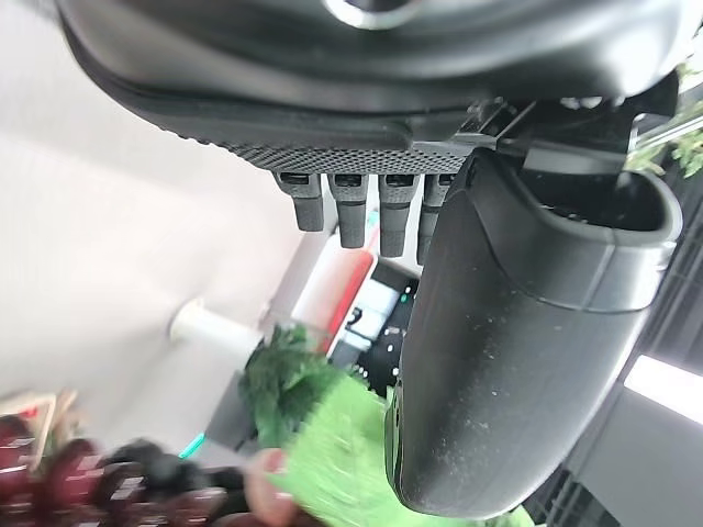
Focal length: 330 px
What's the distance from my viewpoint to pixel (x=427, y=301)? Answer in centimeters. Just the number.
8.1

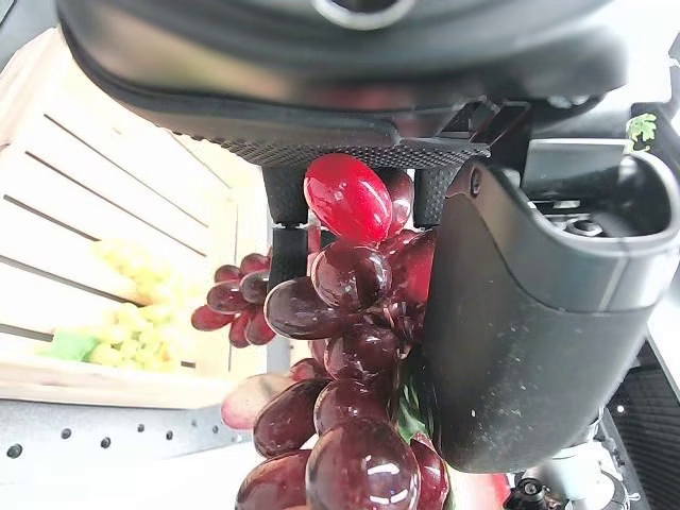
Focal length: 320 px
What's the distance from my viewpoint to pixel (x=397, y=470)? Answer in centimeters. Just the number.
7.3

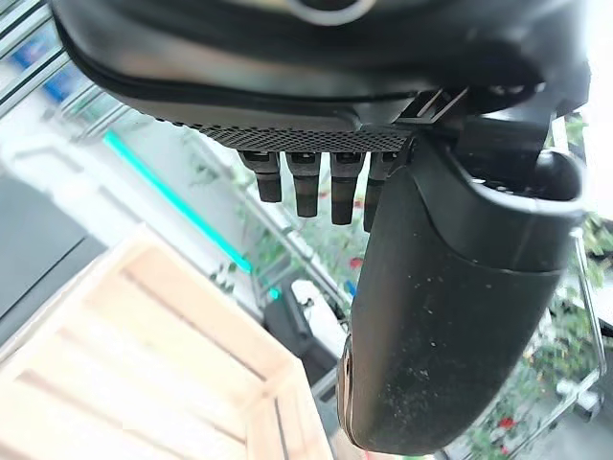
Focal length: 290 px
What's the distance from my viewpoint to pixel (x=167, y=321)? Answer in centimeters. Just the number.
44.9

